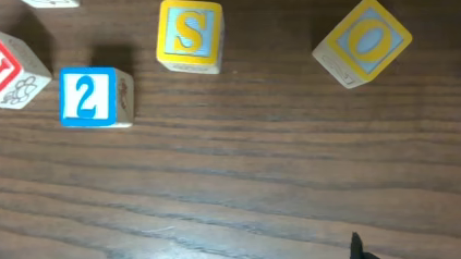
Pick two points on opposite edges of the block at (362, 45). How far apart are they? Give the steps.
Real size: about 3.0 cm
Edge pixels: (340, 22), (385, 68)
Size in the image = sqrt((385 - 340)^2 + (68 - 22)^2) = 64 px
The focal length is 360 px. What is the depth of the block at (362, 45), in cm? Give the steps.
Depth = focal length * real size / size in the image = 360 * 3.0 / 64 = 16.9 cm
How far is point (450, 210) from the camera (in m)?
0.20
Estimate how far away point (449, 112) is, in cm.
19.2
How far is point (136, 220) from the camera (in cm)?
21.5
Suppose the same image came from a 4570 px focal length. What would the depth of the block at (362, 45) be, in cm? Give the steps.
Depth = focal length * real size / size in the image = 4570 * 3.0 / 64 = 214.2 cm
